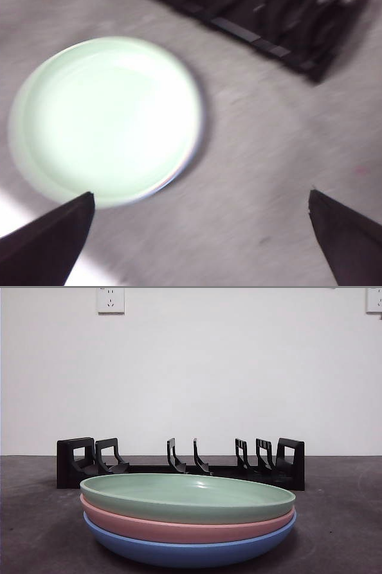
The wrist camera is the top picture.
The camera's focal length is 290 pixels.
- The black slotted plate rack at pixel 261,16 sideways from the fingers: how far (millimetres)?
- 77 millimetres right or so.
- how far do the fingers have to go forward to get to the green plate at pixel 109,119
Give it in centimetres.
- Estimated 23.8 centimetres.
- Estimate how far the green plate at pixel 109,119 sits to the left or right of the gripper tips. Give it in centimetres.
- 11.4 centimetres left to line up with the green plate at pixel 109,119.
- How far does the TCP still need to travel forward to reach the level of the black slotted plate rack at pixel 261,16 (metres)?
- About 0.296 metres along the axis.
